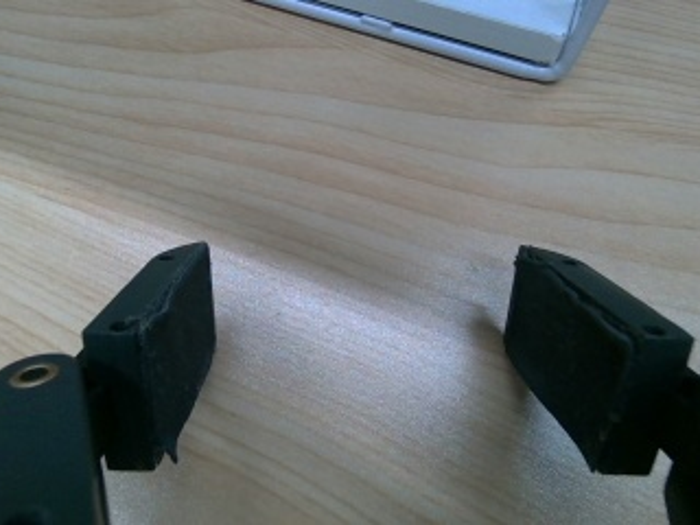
Q1. Given the spot at (x=589, y=51) and the spot at (x=7, y=263), return the one closer to the camera.
A1. spot at (x=7, y=263)

Q2. Give the depth of the spot at (x=407, y=392) relative to the camera. [centimetres] Just the number.
A2. 10.1

Q3. depth from camera for the spot at (x=685, y=127)
[centimetres] Just the number.
A3. 14.3

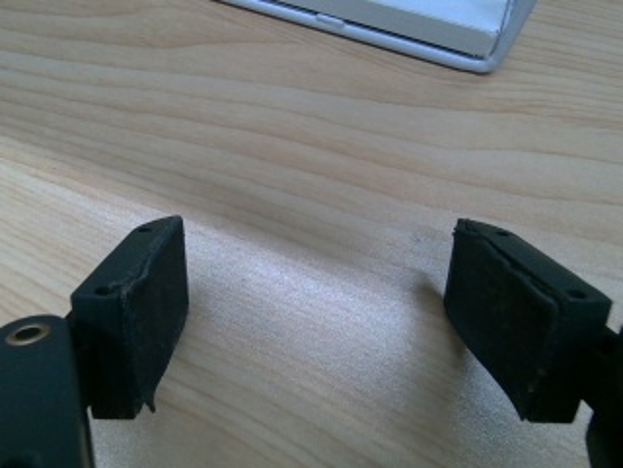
Q4. Give the depth of the spot at (x=310, y=250) relative to the camera. [centimetres] Just the number.
A4. 11.3

Q5. depth from camera for the spot at (x=563, y=270)
[centimetres] Just the number.
A5. 7.2

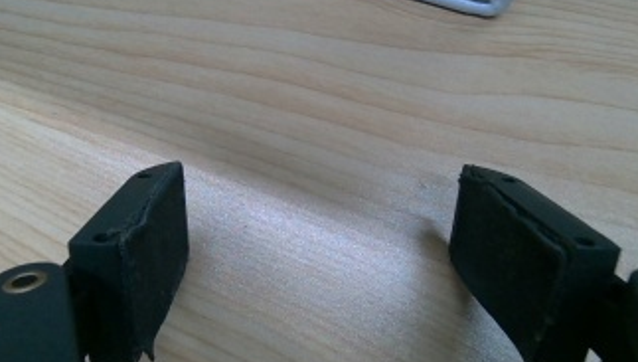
Q6. Give the depth of the spot at (x=198, y=333) relative to the camera. [centimetres] Just the number.
A6. 9.4

Q7. depth from camera for the spot at (x=168, y=359)
[centimetres] Just the number.
A7. 9.1

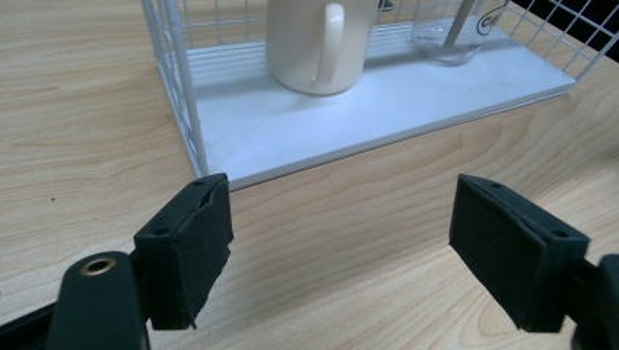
Q8. Give the depth of the spot at (x=318, y=82) relative to the camera. [centimetres] Just the number.
A8. 21.8

Q9. depth from camera for the spot at (x=370, y=204)
[centimetres] Just the number.
A9. 22.1

